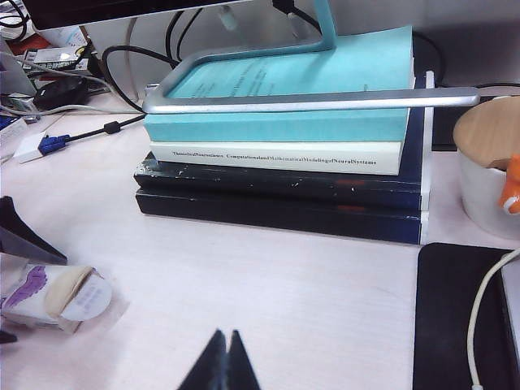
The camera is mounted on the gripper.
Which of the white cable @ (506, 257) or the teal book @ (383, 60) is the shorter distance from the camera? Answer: the white cable
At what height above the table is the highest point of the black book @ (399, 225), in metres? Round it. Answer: 0.03 m
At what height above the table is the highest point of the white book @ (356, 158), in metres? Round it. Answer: 0.07 m
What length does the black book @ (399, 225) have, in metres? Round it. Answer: 0.29 m
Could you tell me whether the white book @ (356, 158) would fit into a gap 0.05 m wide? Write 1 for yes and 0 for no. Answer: 1
